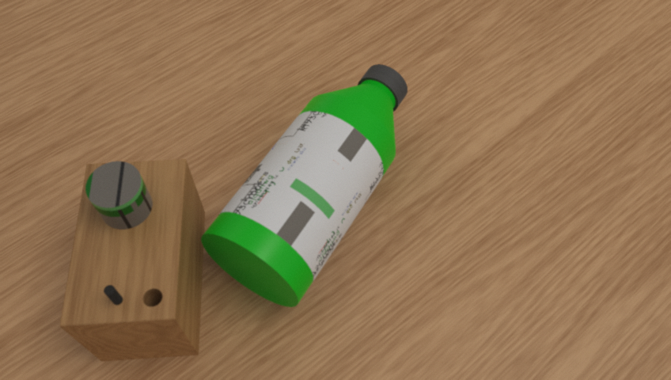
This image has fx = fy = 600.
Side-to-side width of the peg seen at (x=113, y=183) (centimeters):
2.6
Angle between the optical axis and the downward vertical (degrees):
31
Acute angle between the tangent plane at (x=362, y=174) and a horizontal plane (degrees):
56
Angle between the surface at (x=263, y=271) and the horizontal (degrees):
90
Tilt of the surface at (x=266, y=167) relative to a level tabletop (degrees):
38
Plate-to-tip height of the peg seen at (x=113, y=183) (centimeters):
2.3
